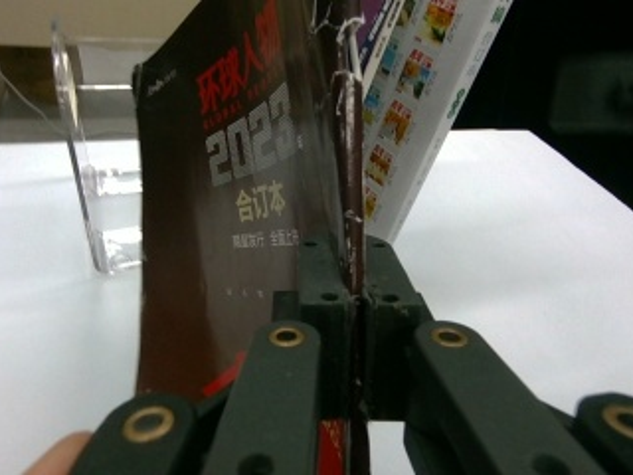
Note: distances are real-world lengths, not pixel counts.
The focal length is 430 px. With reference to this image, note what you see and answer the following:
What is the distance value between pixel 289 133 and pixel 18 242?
11.91 inches

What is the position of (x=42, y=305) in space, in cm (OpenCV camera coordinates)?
(-19.1, 4.8, 29.2)

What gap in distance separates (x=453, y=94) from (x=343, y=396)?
0.25m

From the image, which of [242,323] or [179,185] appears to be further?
[179,185]

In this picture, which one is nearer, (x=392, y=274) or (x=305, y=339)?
(x=305, y=339)

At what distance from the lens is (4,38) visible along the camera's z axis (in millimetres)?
1304

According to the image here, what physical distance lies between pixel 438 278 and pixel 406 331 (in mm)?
323

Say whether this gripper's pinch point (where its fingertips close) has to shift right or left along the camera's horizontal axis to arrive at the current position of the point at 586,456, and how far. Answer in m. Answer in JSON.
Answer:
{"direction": "right", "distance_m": 0.024}

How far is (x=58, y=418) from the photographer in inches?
9.46

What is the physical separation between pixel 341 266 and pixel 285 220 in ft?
0.19

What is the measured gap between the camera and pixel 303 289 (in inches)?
3.26

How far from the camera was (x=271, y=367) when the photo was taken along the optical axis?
64 millimetres

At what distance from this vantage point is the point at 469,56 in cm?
26.5

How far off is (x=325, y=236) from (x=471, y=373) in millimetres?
57

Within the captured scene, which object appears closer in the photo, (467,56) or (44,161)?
(467,56)

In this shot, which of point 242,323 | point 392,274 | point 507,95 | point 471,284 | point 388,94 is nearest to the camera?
point 392,274

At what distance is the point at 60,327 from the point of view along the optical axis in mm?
282

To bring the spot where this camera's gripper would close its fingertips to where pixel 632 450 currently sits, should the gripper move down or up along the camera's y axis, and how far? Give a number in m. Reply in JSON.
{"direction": "down", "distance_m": 0.017}

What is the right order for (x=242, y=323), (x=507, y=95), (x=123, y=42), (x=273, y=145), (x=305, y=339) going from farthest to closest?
1. (x=507, y=95)
2. (x=123, y=42)
3. (x=242, y=323)
4. (x=273, y=145)
5. (x=305, y=339)

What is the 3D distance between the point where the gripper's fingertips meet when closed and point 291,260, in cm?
3.3

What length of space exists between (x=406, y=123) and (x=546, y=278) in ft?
0.74

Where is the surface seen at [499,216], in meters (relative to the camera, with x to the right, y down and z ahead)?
(0.204, -0.023, 0.484)

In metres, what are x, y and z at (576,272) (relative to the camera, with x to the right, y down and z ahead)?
(0.261, 0.035, 0.435)

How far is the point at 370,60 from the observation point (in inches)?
9.48

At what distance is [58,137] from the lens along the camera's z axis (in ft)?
5.12

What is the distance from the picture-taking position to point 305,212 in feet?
0.42

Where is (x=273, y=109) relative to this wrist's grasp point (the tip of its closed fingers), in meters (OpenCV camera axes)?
(-0.020, -0.050, 0.027)
